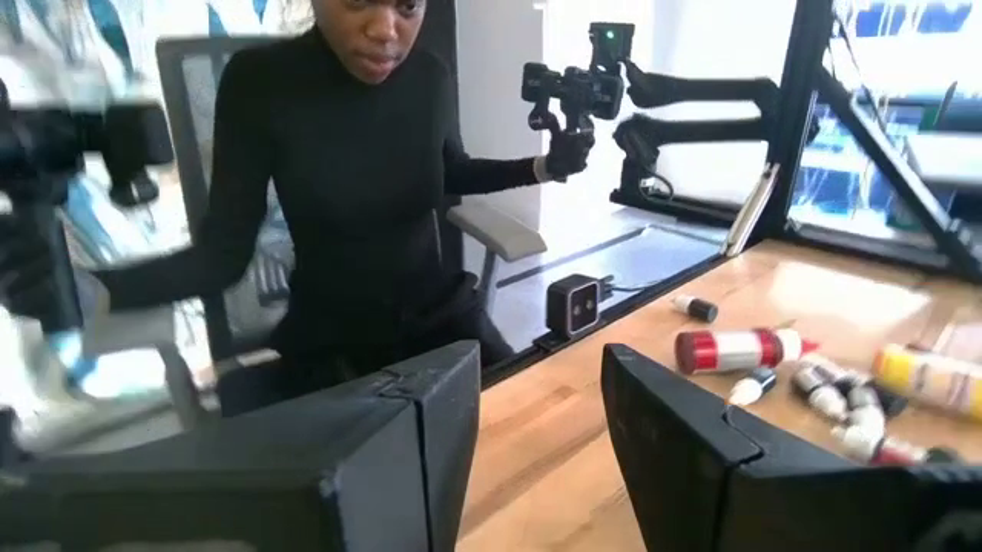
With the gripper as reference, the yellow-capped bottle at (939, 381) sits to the right.
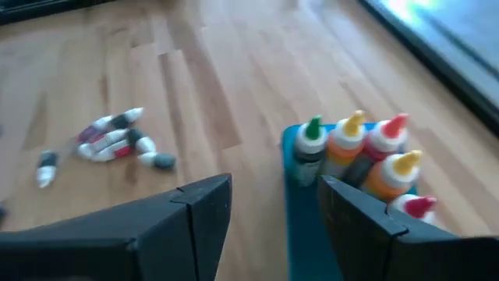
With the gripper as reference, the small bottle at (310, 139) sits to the right.
